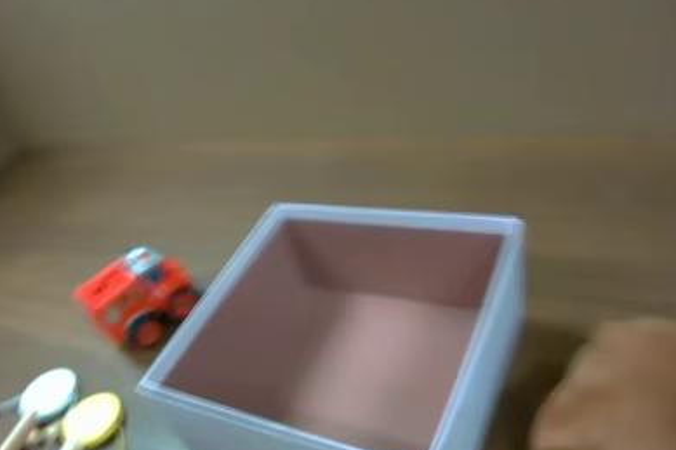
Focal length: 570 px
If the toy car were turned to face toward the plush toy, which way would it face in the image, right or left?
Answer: Right
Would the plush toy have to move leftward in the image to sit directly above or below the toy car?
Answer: Yes
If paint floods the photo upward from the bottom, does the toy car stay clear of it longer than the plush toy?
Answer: Yes
